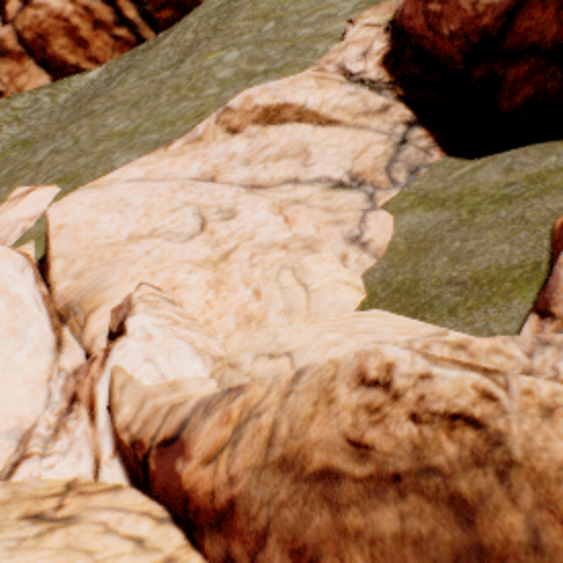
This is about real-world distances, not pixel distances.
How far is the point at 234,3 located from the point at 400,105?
1965 centimetres

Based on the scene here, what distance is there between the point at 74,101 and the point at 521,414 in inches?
1319

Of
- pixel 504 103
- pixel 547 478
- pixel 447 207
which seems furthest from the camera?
pixel 504 103

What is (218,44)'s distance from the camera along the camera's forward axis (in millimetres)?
26475

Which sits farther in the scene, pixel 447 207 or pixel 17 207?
pixel 17 207

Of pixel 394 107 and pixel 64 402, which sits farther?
pixel 394 107

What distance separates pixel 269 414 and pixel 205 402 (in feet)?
3.98

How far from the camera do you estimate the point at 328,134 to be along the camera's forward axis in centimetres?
1493

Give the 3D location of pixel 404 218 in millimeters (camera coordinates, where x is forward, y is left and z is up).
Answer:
(12520, -2344, 1291)

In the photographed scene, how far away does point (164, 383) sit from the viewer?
29.8 ft

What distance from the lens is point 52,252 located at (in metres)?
12.8

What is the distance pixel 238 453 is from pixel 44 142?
25391 mm

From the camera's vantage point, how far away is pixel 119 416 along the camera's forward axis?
28.9ft

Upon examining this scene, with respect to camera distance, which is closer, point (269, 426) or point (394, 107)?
point (269, 426)

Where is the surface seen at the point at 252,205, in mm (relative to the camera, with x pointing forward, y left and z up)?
(13693, 614, 1672)

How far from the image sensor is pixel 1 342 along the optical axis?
9638 mm

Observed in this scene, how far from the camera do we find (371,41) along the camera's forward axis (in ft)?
54.2

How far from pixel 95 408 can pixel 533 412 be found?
5.90 metres

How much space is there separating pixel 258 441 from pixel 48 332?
177 inches

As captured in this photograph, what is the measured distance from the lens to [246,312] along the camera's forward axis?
35.3 ft

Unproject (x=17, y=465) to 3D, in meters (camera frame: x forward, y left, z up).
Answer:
(8.81, 3.38, -2.27)

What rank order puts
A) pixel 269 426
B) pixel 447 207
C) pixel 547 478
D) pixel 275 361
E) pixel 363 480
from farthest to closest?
pixel 447 207 > pixel 275 361 > pixel 269 426 > pixel 363 480 > pixel 547 478

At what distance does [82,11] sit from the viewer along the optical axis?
37921mm
